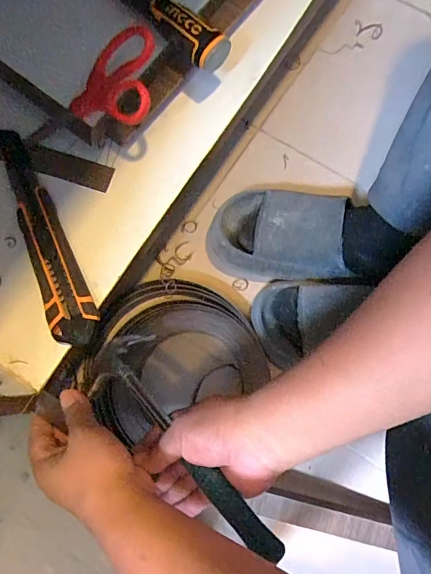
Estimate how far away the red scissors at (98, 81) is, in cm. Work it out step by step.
Edges: (139, 24), (38, 142)
Real span across the view ≈ 15.0 cm
Apparent span = √((139 − 38)² + (142 − 24)²) = 155 px
Focal length ≈ 430 px
Distance from the camera = focal length × real span ÷ apparent span = 430 × 15.0 ÷ 155 = 41.6 cm
